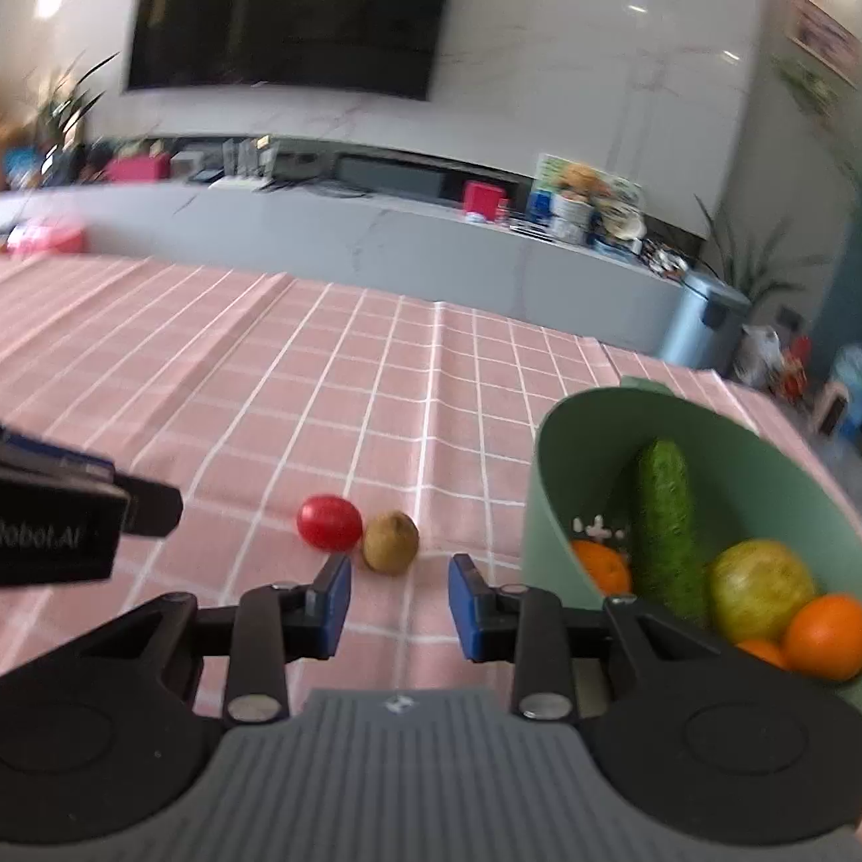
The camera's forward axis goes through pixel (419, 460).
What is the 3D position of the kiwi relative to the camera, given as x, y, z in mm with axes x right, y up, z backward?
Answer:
(-5, -40, -207)
